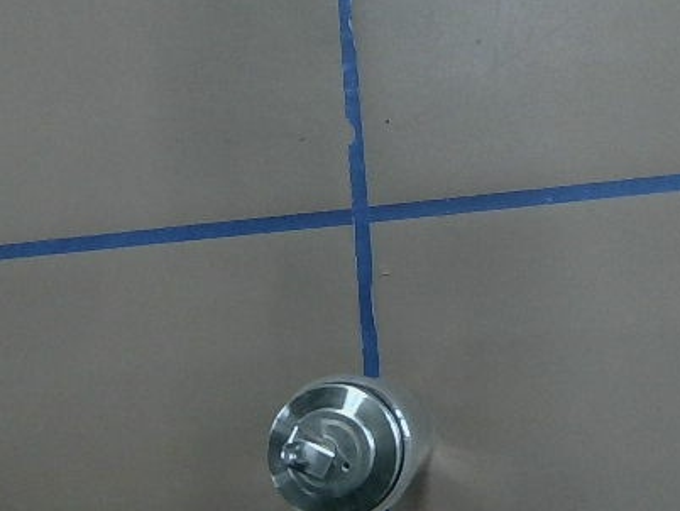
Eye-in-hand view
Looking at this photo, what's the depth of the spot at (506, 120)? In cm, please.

47.3 cm

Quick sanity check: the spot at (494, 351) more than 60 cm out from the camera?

no

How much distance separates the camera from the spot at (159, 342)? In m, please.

0.487 m

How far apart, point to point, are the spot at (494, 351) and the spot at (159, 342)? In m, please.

0.204 m

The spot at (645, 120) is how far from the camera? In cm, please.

46.0 cm

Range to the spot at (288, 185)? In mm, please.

489 mm

